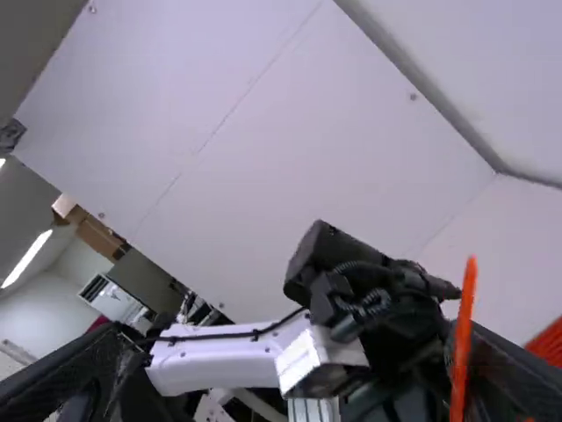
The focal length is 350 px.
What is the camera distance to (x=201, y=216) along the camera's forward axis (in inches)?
34.60

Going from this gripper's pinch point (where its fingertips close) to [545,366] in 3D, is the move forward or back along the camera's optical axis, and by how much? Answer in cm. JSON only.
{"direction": "back", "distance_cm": 2.9}

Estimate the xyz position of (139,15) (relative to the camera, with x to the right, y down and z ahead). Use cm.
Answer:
(-31.3, -43.6, 74.6)

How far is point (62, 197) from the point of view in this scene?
265.4cm

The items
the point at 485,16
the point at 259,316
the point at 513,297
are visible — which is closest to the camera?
the point at 485,16

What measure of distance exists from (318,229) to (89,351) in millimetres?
208

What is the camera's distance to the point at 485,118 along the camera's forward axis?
75.0 cm

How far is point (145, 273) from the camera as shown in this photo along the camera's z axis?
1863 millimetres

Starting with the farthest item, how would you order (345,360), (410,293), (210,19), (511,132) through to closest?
(210,19), (511,132), (410,293), (345,360)

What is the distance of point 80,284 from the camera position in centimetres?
552.9

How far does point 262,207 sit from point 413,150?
40.2 cm

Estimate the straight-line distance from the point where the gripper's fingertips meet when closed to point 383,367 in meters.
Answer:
0.150

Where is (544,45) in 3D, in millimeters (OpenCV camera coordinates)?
(358, -231, 465)

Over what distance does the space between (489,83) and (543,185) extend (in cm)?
27.0

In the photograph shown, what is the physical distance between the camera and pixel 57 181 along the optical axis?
2.776ft

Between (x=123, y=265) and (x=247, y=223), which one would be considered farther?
(x=123, y=265)

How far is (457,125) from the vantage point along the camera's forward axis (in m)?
0.839

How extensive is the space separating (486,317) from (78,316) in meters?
5.958

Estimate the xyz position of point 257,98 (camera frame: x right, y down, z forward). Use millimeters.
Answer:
(-57, -273, 803)

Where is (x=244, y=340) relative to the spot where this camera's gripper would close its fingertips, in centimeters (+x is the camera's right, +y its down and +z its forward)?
(-3.9, 9.4, 25.9)

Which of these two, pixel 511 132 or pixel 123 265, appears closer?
pixel 511 132

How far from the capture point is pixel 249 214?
88.1 cm

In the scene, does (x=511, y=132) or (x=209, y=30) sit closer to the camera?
(x=511, y=132)

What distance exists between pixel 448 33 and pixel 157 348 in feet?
2.236

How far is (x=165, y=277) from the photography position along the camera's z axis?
1929mm

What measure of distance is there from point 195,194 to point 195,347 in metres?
0.549

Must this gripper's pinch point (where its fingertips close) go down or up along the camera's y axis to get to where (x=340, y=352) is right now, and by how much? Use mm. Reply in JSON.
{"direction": "down", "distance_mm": 39}
